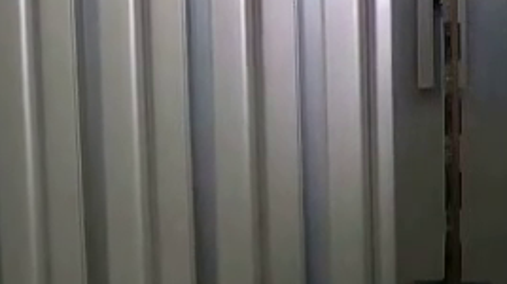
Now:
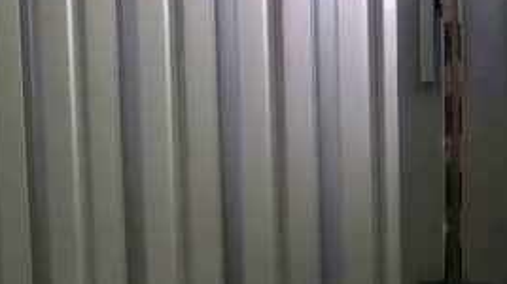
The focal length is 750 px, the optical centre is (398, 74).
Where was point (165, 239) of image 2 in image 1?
[129, 264]
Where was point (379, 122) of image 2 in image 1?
[370, 132]
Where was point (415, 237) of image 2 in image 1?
[411, 263]
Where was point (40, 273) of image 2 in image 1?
out of view
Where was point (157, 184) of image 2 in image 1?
[121, 202]
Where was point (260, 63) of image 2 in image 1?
[236, 65]
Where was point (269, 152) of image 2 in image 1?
[246, 166]
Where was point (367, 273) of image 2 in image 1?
out of view
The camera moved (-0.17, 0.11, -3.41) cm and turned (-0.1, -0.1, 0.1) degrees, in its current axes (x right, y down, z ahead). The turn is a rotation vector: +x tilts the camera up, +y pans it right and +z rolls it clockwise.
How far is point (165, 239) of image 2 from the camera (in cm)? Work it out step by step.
In image 1: (129, 264)
Lens distortion: small
With the camera's turn undone = (129, 264) rotated by (0.1, 0.1, -0.1) degrees = (131, 263)
Shift in x = 131 - 165 = -34 px
Pixels from centre = 131 - 398 = -267 px
Depth = (focal length × move right - pixels from centre × move ahead) / shift = (750 × (-0.17) - (-267) × (-3.41)) / (-34) = (-127.5 - 910.47) / (-34) = -1037.97 / (-34) = 30.5 cm
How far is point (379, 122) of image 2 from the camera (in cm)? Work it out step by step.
In image 1: (370, 132)
Lens distortion: small
With the camera's turn undone = (370, 132) rotated by (0.1, 0.1, -0.1) degrees = (371, 131)
Shift in y = 131 - 122 = 9 px, too small to triangulate
Depth by eye ≈ 29.3 cm
